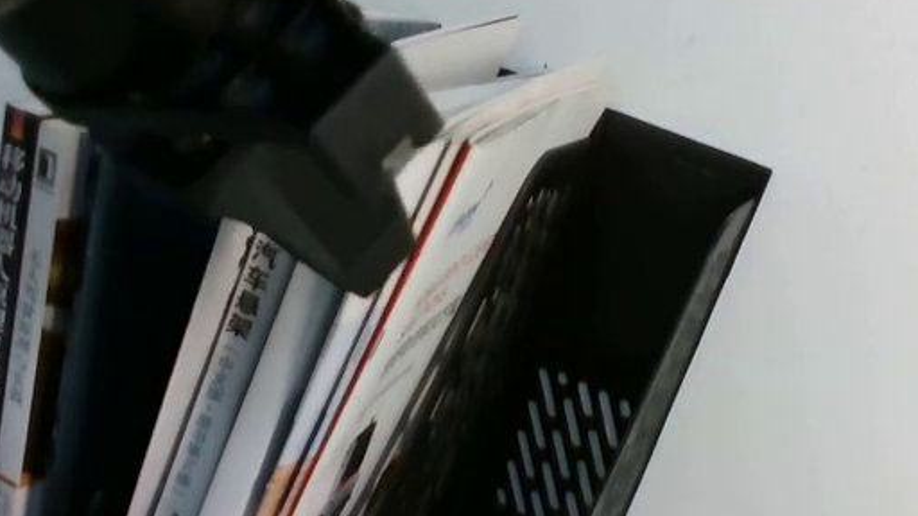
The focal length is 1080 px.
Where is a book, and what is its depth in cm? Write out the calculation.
Position in the image: (52, 246)
Opposite edges: (13, 345), (63, 352)
Size in the image = √((63 - 13)² + (352 - 345)²) = 50 px
Actual size ≈ 1.8 cm
Depth = focal length × actual size / size in the image = 1080 × 1.8 / 50 = 38.9 cm
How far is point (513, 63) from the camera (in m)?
0.532
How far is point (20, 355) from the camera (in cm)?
40.7
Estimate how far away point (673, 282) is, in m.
0.539
